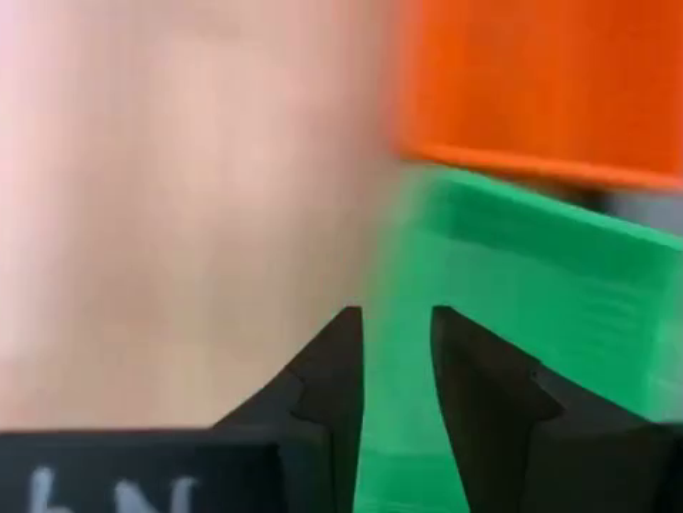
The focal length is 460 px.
The distance from the camera to the surface at (517, 144) is 22 centimetres.
The surface at (151, 116) lies at roughly 19 centimetres from the camera.
From where the picture was taken, the surface at (541, 376) is about 7 centimetres away.
In the real scene, the surface at (3, 91) and the surface at (66, 70) are separated by 2 centimetres, point to point.
The depth at the surface at (3, 91) is 17 centimetres.
The depth at the surface at (318, 231) is 21 centimetres.
